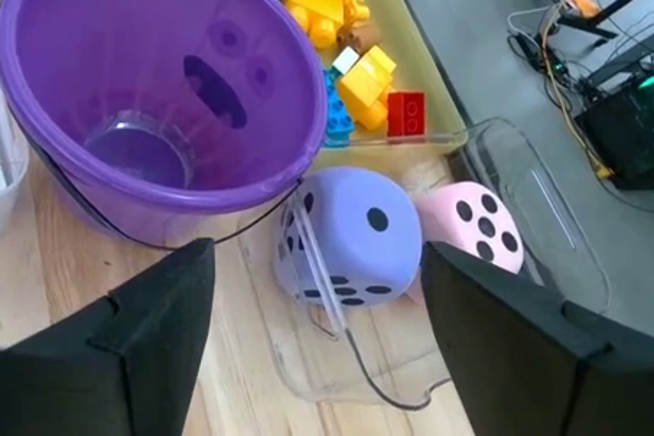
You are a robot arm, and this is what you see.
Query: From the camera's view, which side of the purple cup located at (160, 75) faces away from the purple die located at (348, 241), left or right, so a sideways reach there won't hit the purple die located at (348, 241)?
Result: left
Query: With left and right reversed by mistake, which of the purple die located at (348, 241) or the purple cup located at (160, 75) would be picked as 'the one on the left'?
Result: the purple die
